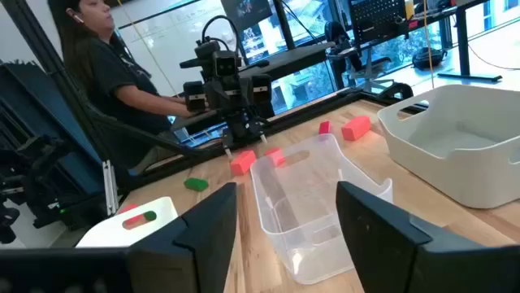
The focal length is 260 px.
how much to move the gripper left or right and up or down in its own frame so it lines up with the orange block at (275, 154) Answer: 6 millimetres right, 107 millimetres down
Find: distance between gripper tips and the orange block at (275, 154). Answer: about 324 millimetres
